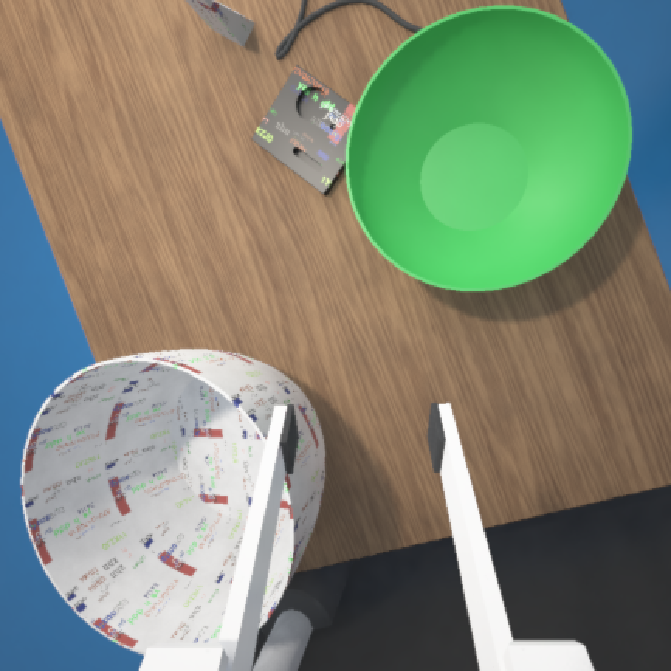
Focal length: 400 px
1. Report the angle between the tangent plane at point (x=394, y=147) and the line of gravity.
48 degrees.
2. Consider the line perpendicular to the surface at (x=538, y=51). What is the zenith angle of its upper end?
55 degrees.
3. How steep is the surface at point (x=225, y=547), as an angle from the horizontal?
73 degrees.
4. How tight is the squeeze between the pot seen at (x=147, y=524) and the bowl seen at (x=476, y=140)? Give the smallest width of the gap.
15 centimetres.
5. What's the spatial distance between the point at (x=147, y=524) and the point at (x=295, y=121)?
46 centimetres.
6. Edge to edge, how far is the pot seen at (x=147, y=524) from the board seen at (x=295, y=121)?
19 centimetres.
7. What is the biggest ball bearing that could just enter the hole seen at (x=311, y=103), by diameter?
3 centimetres.
